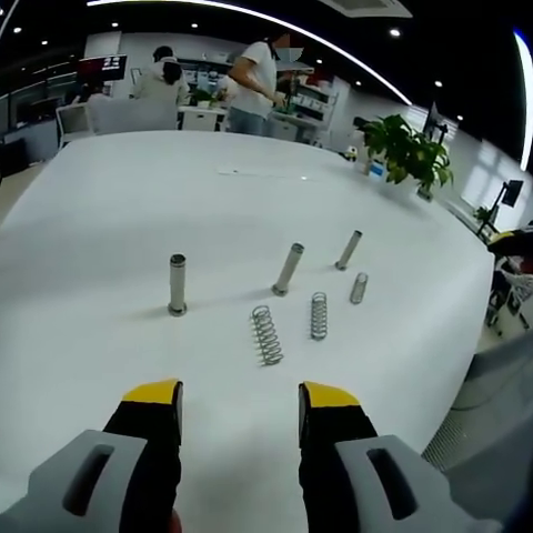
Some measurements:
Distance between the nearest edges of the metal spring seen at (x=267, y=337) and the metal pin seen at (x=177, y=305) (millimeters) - 61 millimetres
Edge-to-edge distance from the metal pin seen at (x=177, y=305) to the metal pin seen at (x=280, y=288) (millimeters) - 91 millimetres
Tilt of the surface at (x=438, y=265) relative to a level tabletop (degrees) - 0 deg
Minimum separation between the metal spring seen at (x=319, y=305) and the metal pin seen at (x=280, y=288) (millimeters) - 29 millimetres
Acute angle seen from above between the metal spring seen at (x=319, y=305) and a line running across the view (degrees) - 84 deg
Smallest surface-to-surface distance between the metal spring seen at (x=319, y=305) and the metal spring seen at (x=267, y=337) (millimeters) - 35 millimetres
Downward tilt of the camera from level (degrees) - 38 deg
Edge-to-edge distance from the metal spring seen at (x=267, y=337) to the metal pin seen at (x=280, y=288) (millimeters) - 22 millimetres
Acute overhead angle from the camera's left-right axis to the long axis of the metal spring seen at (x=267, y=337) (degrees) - 77 deg
